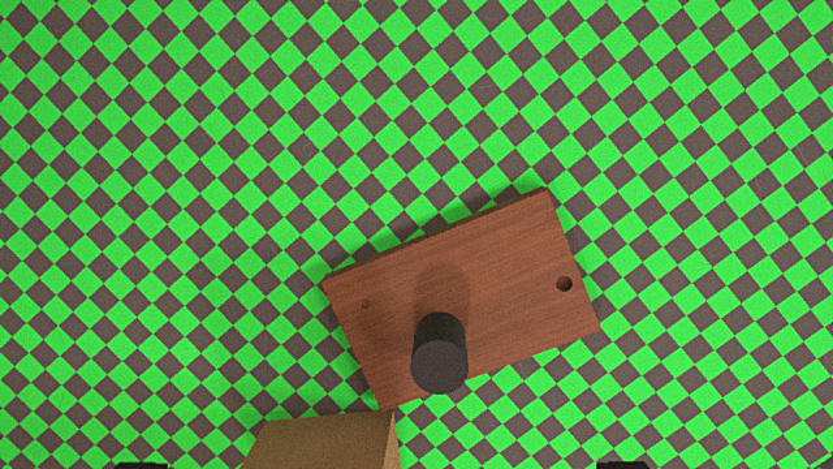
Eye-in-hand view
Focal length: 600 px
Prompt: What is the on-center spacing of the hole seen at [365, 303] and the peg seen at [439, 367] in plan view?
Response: 6 cm.

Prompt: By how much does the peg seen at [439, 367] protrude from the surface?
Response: 5 cm.

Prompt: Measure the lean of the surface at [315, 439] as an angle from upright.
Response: 0°.

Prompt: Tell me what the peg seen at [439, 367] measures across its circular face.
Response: 4 cm.

